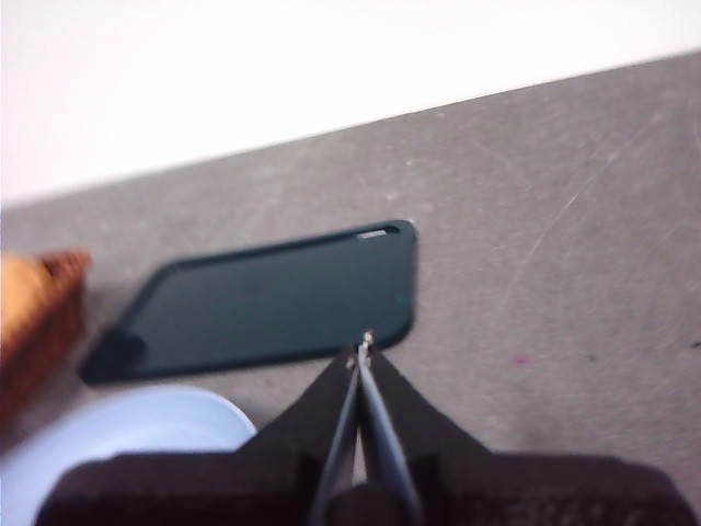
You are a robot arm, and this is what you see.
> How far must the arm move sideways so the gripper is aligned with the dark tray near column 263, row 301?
left 8.0 centimeters
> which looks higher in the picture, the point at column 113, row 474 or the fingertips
the fingertips
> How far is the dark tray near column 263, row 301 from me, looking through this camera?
40.8 centimeters
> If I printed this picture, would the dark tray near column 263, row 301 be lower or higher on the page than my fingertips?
higher
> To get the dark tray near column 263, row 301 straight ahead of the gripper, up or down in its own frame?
down
